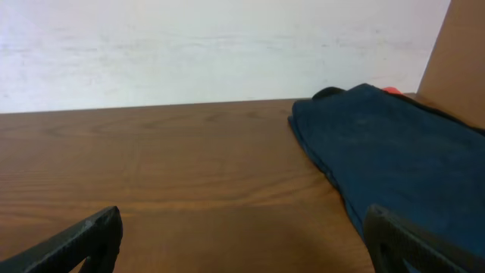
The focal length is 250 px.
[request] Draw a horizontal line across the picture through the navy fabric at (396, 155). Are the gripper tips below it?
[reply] yes
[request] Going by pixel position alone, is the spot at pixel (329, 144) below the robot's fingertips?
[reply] no
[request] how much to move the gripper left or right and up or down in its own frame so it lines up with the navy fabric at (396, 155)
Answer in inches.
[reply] 9.4 right, 4.4 down
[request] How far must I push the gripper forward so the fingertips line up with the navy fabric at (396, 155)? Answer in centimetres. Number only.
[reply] 25.8
